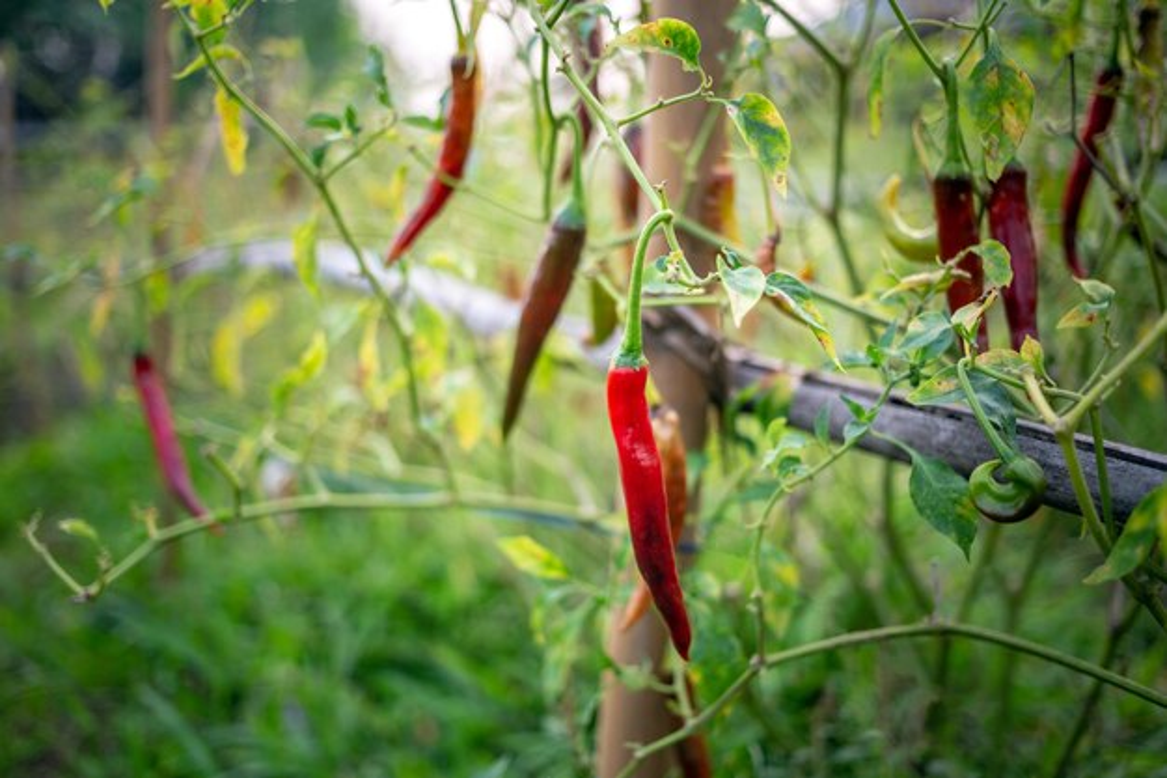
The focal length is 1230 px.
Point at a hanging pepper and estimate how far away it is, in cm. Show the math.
Location: (645, 461)
Opposite edges: (642, 230), (686, 659)
Apparent size = sqrt((686 - 642)^2 + (659 - 230)^2) = 431 px
True size ≈ 13.1 cm
Depth = focal length * true size / apparent size = 1230 * 13.1 / 431 = 37.4 cm
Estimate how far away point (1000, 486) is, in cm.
36.7
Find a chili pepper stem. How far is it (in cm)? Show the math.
Location: (634, 291)
Opposite edges: (625, 366), (657, 211)
Apparent size = sqrt((657 - 625)^2 + (366 - 211)^2) = 158 px
True size ≈ 4.7 cm
Depth = focal length * true size / apparent size = 1230 * 4.7 / 158 = 36.6 cm
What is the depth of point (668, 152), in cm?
54.4
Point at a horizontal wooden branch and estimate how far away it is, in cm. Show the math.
Location: (739, 375)
Opposite edges: (187, 263), (1156, 480)
Apparent size = sqrt((1156 - 187)^2 + (480 - 263)^2) = 993 px
True size ≈ 42.9 cm
Depth = focal length * true size / apparent size = 1230 * 42.9 / 993 = 53.1 cm
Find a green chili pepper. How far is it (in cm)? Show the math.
Location: (1007, 489)
Opposite edges: (972, 495), (1044, 482)
Apparent size = sqrt((1044 - 972)^2 + (495 - 482)^2) = 73 px
True size ≈ 2.1 cm
Depth = focal length * true size / apparent size = 1230 * 2.1 / 73 = 35.4 cm
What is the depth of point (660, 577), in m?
0.382
